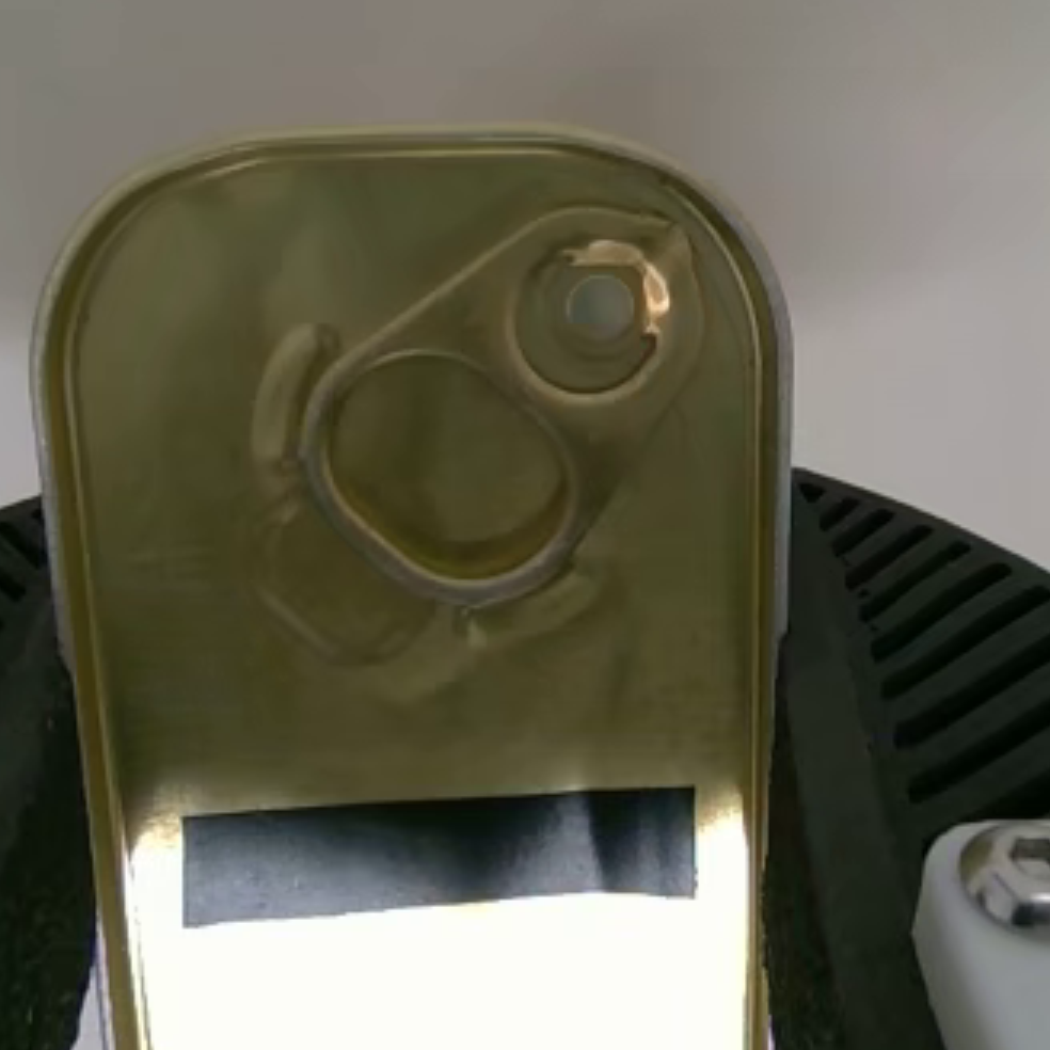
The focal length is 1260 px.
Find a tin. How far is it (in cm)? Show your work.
Pixel: (427, 683)
Edges: (72, 662), (776, 662)
Span in the image = 776 - 72 = 704 px
True span ~ 5.1 cm
Distance from the camera = focal length * true span / span in the image = 1260 * 5.1 / 704 = 9.1 cm
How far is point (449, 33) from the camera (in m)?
0.165
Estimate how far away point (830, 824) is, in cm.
7.4
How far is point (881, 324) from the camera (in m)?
0.176
